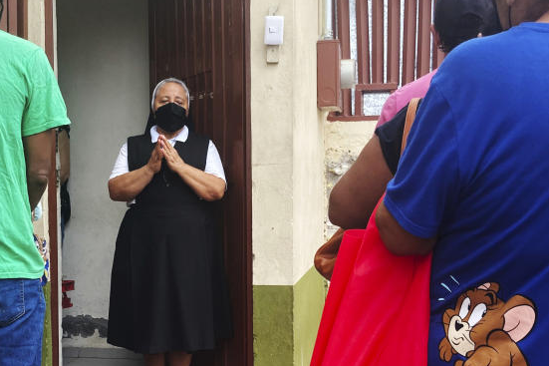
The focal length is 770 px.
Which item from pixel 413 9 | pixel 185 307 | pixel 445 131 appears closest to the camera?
pixel 445 131

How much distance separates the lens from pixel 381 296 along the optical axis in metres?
1.39

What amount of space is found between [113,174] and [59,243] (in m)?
0.53

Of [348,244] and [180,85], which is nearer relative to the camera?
[348,244]

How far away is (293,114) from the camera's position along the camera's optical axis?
401 cm

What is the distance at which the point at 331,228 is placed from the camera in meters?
6.00

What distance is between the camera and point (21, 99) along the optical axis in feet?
7.53

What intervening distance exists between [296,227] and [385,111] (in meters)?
2.01

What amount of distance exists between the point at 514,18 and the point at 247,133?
2.83 meters

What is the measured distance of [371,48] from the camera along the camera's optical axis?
7114 mm

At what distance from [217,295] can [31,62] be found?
2.21 metres

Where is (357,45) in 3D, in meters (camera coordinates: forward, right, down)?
(7.10, 0.75, -1.26)

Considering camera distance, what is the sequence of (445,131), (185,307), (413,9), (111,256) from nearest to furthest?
(445,131), (185,307), (111,256), (413,9)

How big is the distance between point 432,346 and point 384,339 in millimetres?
83

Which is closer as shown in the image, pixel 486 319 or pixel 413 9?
pixel 486 319

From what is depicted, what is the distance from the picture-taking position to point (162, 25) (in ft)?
16.8

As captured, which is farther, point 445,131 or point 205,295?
point 205,295

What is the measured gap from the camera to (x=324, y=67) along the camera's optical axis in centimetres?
492

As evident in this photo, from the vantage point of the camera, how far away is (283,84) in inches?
159

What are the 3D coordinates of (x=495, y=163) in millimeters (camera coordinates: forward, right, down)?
(1261, 352, -32)

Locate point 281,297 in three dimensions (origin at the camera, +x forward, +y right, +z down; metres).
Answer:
(4.05, 0.03, 0.60)

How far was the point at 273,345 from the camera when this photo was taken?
4.07 meters

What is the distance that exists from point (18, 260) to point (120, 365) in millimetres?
3229
